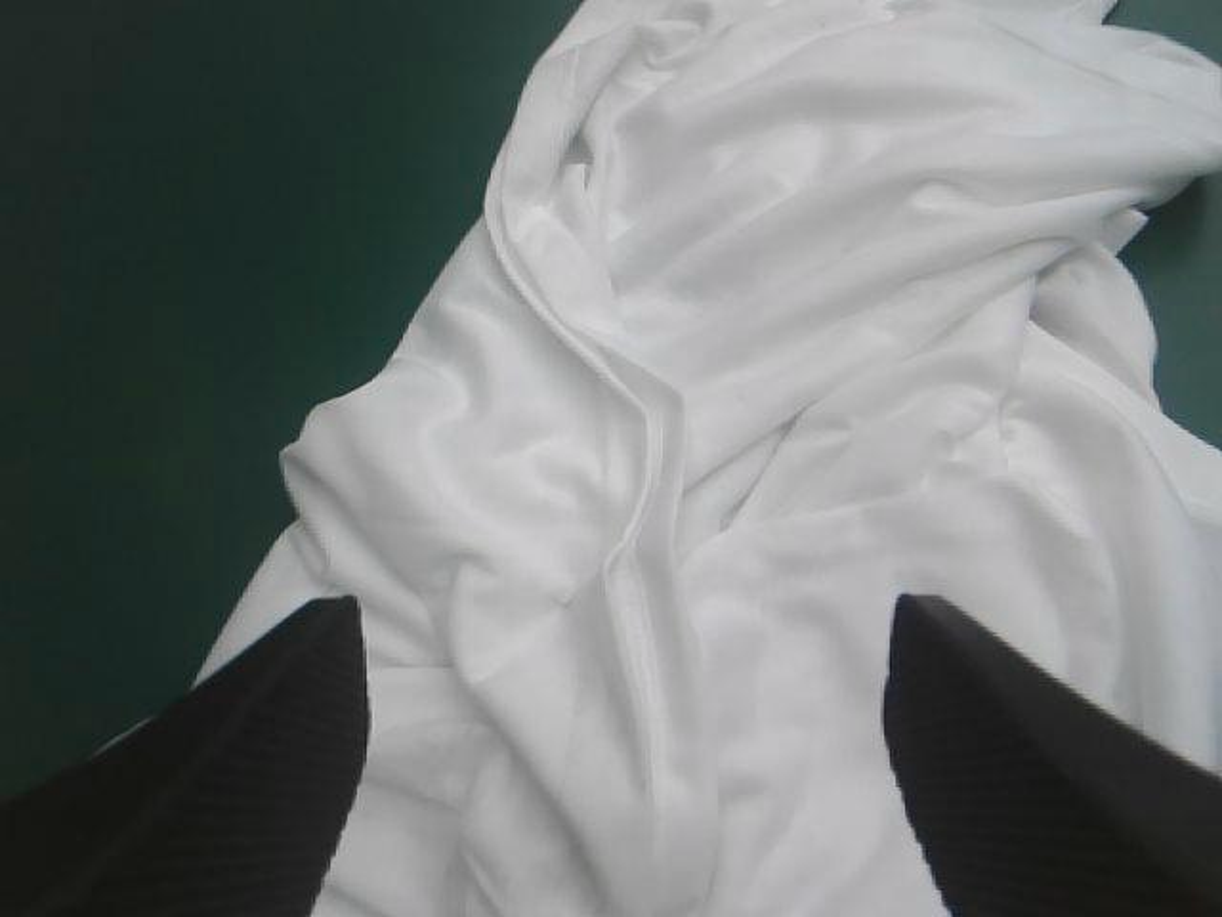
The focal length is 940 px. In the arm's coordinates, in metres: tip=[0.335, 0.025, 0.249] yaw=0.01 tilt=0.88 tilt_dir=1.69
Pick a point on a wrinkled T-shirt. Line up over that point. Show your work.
Wrinkled T-shirt: at (764, 383)
Where the gripper would land: (679, 814)
Offset right in the picture ≈ 0.032 m
Offset up in the picture ≈ 0.140 m
Picture right, in the arm's axes = (cos(yaw), sin(yaw)) = (cos(0.01), sin(0.01)) = (1.000, 0.010)
Picture up, in the arm's axes = (-sin(yaw), cos(yaw)) = (-0.010, 1.000)
Move = offset right × picture right + offset up × picture up = 0.032 × (1.000, 0.010) + 0.140 × (-0.010, 1.000) = (0.031, 0.140) m
Target = tip + move = (0.335, 0.025) + (0.031, 0.140) = (0.366, 0.165) m
Length of the move = √(0.031² + 0.140²) = 0.143 m
Lined up already (within 0.02 m)? 0.143 ≥ 0.02, so no
